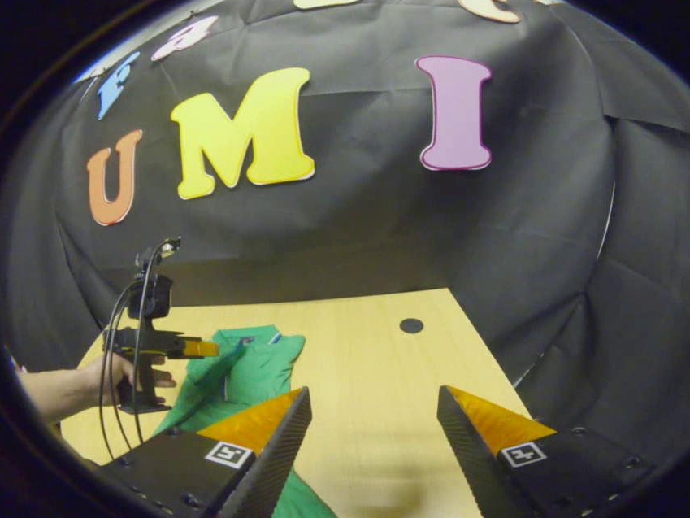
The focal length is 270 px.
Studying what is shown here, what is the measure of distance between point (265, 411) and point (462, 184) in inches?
21.96

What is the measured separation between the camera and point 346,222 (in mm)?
555

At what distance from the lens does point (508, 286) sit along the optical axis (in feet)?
1.919

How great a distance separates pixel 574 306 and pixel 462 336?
408 millimetres

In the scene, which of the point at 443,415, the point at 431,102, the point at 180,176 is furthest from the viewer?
the point at 180,176

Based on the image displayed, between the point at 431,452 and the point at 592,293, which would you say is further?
the point at 592,293

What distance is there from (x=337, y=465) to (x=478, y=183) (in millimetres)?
650

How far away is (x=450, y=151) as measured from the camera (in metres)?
0.457

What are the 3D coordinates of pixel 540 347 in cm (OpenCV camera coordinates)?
(61.2, 30.9, 60.4)

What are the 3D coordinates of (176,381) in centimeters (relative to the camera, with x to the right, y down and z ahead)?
(-37.3, 28.0, 41.0)

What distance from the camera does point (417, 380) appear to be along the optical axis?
1.333 ft

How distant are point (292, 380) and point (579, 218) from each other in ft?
2.635

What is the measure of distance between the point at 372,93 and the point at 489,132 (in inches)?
10.25

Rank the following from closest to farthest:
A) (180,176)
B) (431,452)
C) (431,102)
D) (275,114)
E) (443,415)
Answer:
(443,415) → (431,452) → (431,102) → (275,114) → (180,176)

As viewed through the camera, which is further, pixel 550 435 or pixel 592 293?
pixel 592 293

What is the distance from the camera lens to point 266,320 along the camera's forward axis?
0.622 meters

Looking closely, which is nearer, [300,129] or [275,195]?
[300,129]

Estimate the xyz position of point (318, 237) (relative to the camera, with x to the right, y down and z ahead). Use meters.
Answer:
(-0.060, -0.053, 0.574)

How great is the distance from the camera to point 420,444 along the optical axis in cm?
27.8

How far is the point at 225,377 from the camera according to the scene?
42.8 centimetres

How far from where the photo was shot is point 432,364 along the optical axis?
436 millimetres

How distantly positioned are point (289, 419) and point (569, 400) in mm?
845

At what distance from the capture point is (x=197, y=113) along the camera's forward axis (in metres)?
0.454
